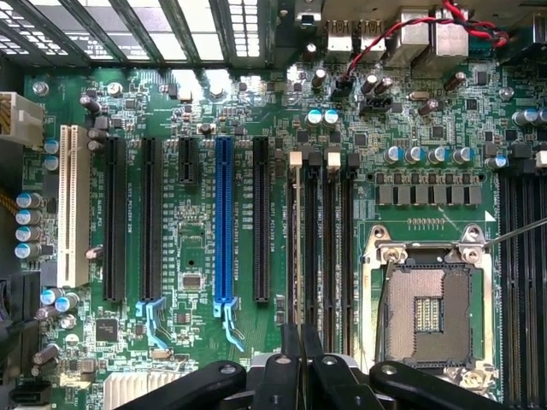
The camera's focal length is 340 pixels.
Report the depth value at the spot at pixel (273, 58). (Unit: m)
The depth is 0.188 metres.
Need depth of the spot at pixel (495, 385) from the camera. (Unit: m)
The camera is 0.192 metres from the spot at pixel (495, 385).
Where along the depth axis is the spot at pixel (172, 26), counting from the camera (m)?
Roughly 0.155 metres.
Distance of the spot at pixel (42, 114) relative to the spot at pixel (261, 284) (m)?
Close to 0.157 metres.
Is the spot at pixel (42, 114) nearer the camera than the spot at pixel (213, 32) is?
Nope.
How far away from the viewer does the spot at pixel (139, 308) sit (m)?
It's 0.175 metres away.
